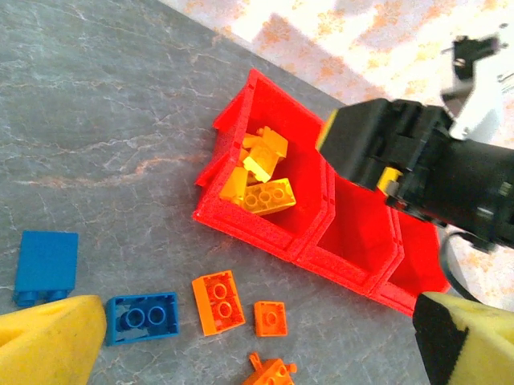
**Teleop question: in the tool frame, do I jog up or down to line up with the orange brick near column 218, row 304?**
Move down.

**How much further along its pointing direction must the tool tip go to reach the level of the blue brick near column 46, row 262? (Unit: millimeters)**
Around 89 millimeters forward.

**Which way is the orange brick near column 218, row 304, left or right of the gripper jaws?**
Easy: left.

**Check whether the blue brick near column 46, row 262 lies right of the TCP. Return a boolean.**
false

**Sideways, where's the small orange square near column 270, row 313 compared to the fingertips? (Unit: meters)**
0.013 meters right, approximately.

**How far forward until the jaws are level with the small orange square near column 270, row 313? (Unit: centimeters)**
Approx. 16.0 centimeters.

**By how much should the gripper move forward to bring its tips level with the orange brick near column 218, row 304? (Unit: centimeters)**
Around 13.3 centimeters to go.

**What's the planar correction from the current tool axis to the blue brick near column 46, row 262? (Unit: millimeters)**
It's 134 millimeters left and 55 millimeters down.

